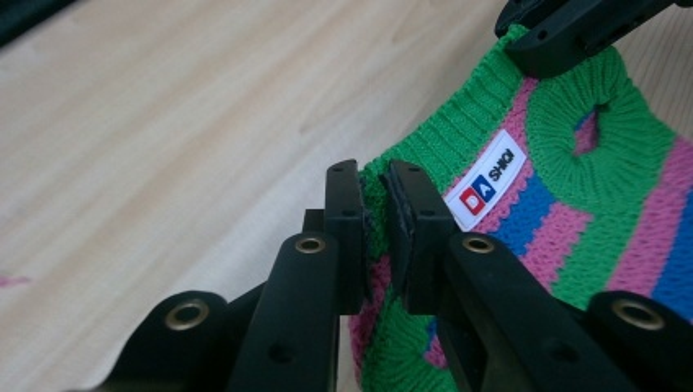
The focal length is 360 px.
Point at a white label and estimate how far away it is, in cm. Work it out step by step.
Position in the image: (478, 191)
Edges: (470, 168), (502, 195)
Apparent size = √((502 − 470)² + (195 − 168)²) = 42 px
True size ≈ 1.5 cm
Distance = focal length × true size ÷ apparent size = 360 × 1.5 ÷ 42 = 12.9 cm
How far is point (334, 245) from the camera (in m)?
0.075
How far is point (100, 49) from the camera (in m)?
0.204
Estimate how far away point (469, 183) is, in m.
0.123
